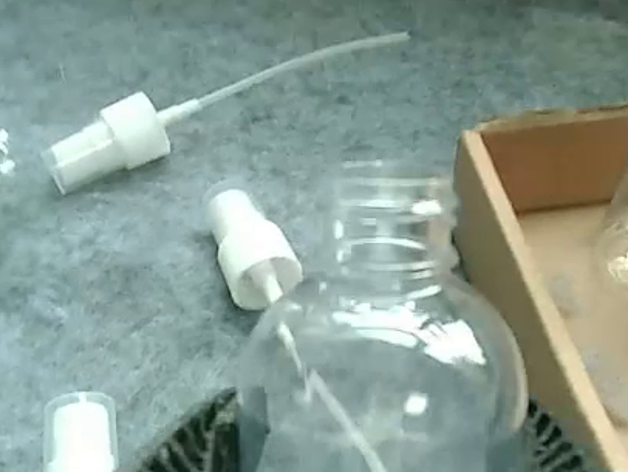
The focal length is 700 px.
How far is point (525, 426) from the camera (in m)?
0.12
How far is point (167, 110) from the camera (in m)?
0.26
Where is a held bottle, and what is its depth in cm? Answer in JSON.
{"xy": [373, 347], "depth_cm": 10.7}
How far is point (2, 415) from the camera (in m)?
0.20
